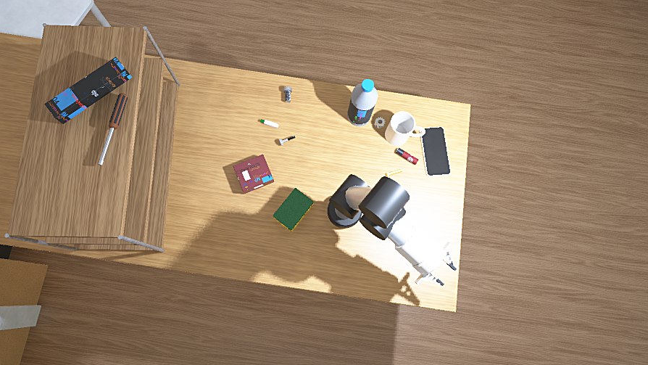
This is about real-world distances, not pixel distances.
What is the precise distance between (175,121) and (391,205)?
0.72 metres

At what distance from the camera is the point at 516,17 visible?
2313 mm

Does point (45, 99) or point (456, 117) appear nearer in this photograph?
point (45, 99)

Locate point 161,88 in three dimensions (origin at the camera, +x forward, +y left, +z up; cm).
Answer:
(116.5, 41.5, 24.0)

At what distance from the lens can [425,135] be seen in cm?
130.7

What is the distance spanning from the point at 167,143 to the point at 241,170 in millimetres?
223

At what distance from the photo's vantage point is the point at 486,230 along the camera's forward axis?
2.04 metres

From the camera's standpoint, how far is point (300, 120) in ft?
4.30

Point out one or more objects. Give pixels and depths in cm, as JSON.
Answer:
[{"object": "screwdriver", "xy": [114, 122], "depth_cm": 96.4}, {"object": "sponge", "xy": [293, 210], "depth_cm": 121.1}, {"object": "battery", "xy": [406, 156], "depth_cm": 128.0}, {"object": "phone", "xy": [435, 152], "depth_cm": 129.6}]

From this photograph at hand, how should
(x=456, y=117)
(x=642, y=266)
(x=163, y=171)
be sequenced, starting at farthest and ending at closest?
(x=642, y=266) → (x=456, y=117) → (x=163, y=171)

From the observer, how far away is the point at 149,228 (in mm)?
1204

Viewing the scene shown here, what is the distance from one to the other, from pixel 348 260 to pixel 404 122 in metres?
0.41

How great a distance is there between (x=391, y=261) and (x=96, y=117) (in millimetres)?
795

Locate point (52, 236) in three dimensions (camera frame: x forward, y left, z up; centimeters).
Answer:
(92.2, 54.8, -10.8)

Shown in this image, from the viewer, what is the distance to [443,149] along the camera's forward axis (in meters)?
1.30

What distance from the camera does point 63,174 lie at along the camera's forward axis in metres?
0.95

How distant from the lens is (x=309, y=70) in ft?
7.21

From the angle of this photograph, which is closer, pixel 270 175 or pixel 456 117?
pixel 270 175
